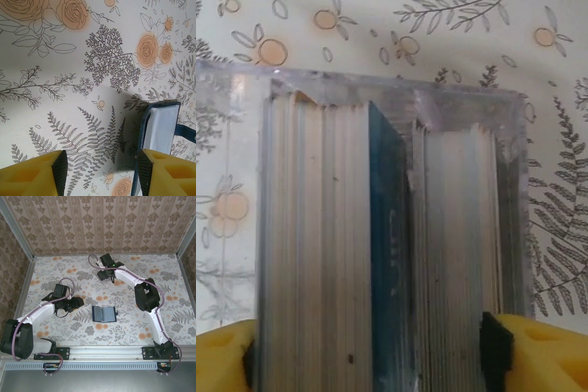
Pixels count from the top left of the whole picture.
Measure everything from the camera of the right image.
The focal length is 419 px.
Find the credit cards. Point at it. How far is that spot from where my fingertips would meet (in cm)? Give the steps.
Where the fingertips would meet: at (378, 337), depth ≈ 9.3 cm
Credit cards: at (339, 264), depth ≈ 8.3 cm
Ahead = object depth − fingertip depth = 8.3 − 9.3 = -1.0 cm
Right of the fingertips ≈ -0.8 cm
Down from the fingertips ≈ -1.9 cm
Total distance = √(ahead² + right² + down²) = √((-1.0)² + (-0.8)² + (-1.9)²) = 2.3 cm
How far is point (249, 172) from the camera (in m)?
0.150
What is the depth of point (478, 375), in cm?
9.2
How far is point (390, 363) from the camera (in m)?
0.086
